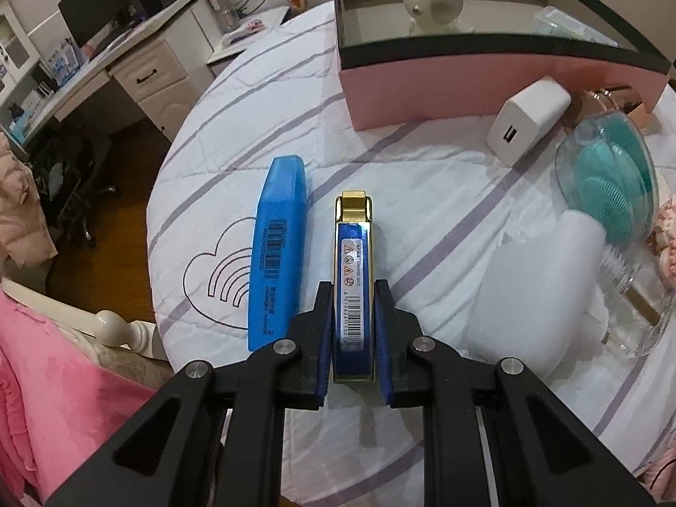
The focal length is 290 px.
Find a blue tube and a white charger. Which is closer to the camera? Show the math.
Blue tube: pixel (282, 208), depth ≈ 13.8 cm
White charger: pixel (527, 117), depth ≈ 11.6 cm
Compare the depths: 11.6 < 13.8
Answer: white charger
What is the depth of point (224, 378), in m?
0.07
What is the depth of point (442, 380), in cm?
6.3
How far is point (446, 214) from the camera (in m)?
0.14
